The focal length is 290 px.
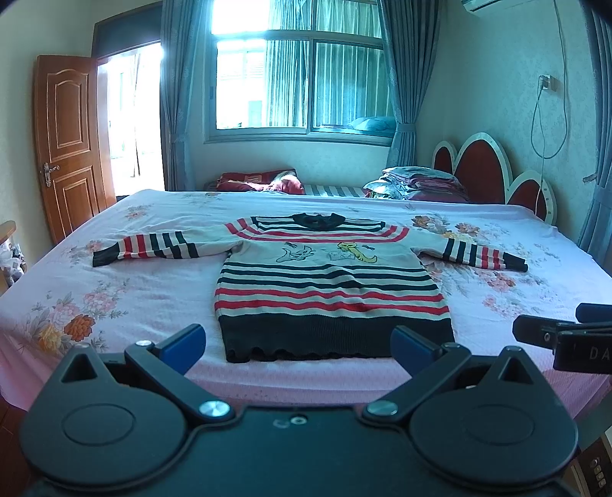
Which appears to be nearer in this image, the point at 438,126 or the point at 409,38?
the point at 409,38

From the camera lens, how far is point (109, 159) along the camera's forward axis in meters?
2.34

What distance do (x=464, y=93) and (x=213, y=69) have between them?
210.8 centimetres

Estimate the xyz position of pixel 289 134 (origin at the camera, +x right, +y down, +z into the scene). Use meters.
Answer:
(-0.140, -0.973, 2.296)

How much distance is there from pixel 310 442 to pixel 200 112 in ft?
8.38

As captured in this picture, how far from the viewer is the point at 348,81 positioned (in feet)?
7.19

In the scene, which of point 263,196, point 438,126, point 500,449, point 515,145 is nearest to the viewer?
point 500,449

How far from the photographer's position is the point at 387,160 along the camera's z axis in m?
2.39

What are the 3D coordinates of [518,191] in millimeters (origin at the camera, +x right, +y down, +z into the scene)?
(1234, -342, 1295)

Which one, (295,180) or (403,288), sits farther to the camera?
(295,180)

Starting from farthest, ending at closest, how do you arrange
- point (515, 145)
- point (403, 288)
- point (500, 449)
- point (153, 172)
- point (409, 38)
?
point (153, 172) > point (409, 38) > point (515, 145) > point (403, 288) > point (500, 449)

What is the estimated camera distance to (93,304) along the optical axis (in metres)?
0.42

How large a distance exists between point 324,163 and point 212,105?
1.11 meters

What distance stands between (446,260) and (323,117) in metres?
2.06

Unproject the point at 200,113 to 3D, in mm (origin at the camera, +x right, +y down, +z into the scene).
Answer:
(-889, -1161, 2115)

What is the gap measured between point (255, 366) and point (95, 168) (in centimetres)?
278.4

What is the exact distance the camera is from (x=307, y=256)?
652mm

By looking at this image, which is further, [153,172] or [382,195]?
[153,172]

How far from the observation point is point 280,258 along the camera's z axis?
25.06 inches

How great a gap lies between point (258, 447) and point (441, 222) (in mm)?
996

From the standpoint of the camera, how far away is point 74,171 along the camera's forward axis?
1.83m

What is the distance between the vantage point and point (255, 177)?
2215 mm

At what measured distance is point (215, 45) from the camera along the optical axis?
1.93 metres
